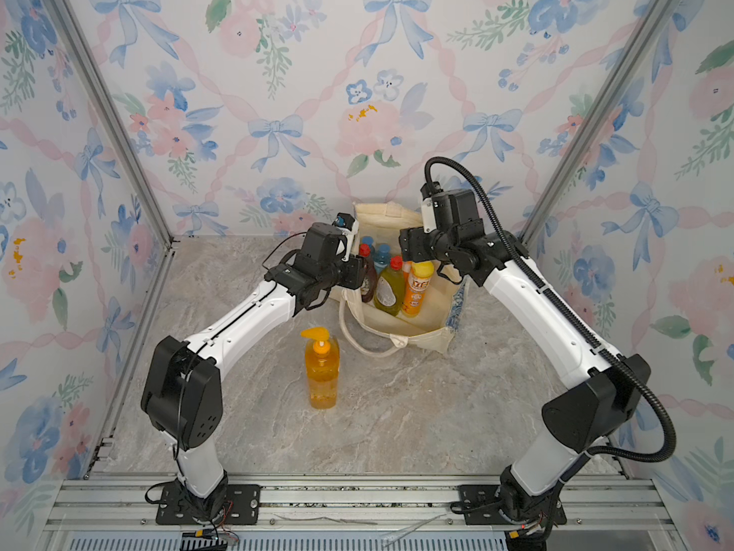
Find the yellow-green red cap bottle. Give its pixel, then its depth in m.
(390, 290), 0.963 m
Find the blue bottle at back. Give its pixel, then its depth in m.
(381, 258), 1.007 m
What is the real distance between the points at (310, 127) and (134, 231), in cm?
57.8
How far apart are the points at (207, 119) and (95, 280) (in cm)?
48.5
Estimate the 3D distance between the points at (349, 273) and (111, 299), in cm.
63.1
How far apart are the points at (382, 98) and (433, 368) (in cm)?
68.7
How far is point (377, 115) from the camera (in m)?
0.960
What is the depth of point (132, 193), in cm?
108.0
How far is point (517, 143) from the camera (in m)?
1.012
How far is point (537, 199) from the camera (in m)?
1.155
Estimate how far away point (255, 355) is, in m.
0.976
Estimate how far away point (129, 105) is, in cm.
92.7
